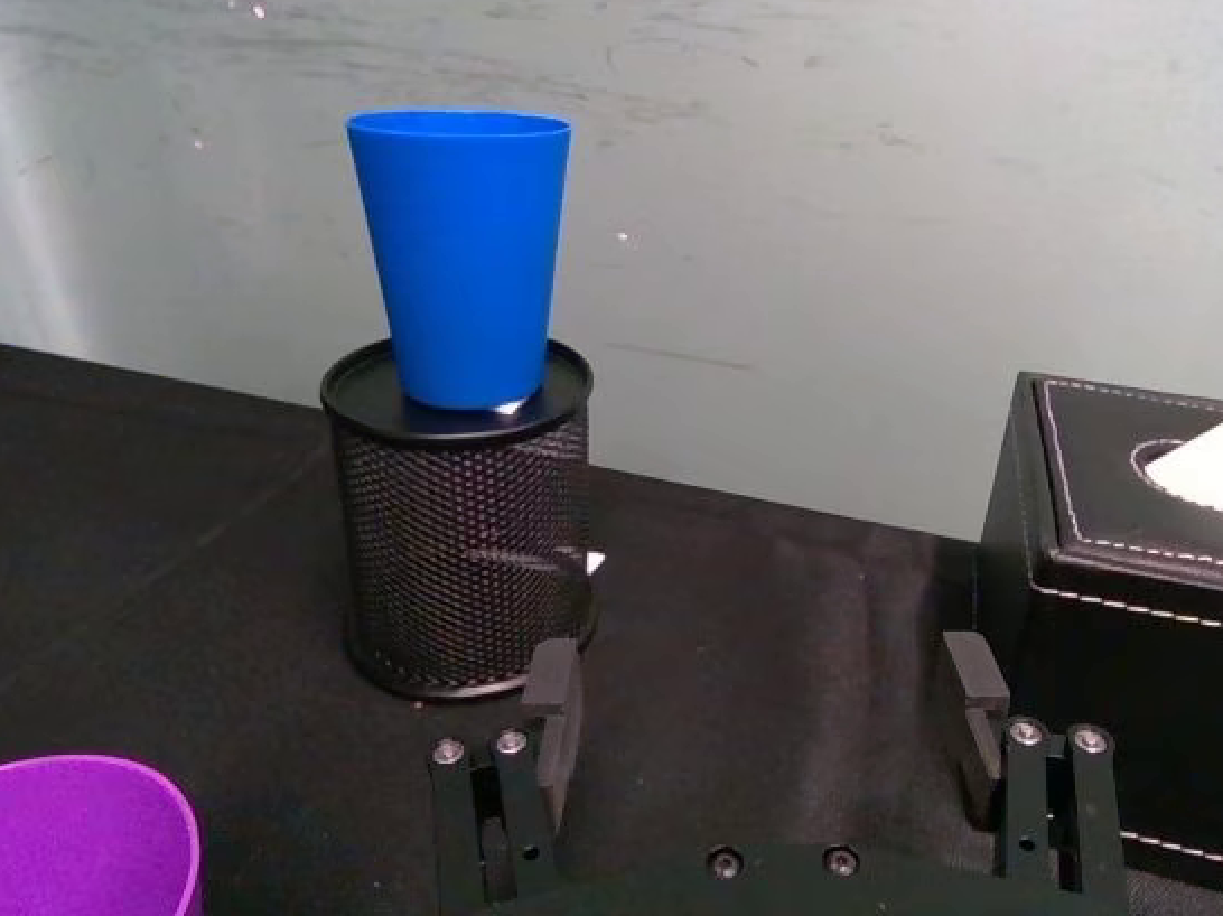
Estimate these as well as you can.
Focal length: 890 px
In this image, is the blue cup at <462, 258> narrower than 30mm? Nope.
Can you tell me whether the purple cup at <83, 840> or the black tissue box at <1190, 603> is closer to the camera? The purple cup.
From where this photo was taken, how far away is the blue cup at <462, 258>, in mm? 242mm.
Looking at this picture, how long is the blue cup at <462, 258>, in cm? 9.4cm.
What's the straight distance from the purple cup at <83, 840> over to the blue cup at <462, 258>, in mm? 152mm.
